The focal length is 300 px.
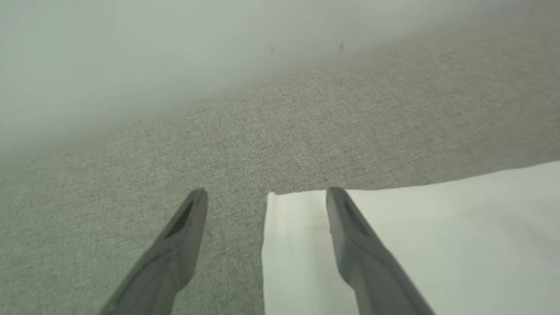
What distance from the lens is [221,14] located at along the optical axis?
317mm

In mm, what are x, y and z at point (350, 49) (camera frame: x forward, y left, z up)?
(406, -91, 140)

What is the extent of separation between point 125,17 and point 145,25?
0.019 m

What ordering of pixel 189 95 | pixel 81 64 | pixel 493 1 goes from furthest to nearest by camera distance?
pixel 493 1
pixel 189 95
pixel 81 64

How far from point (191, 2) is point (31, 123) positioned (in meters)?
0.218

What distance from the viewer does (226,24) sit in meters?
0.325

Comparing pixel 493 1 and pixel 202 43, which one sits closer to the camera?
pixel 202 43

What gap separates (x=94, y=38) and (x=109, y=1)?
0.126 feet

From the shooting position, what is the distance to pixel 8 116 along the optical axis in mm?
296

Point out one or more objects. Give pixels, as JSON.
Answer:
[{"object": "white sleeve", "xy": [453, 273]}]

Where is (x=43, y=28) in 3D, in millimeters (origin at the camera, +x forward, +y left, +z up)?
(261, 211, 117)

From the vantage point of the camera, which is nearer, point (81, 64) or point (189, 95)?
point (81, 64)

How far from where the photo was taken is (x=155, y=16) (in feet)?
0.959

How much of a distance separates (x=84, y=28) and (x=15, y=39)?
60 mm

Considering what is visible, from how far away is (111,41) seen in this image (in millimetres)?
291

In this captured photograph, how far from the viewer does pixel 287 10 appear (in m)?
0.341

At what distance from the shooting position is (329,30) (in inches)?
14.80

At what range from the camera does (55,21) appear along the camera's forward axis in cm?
26.1
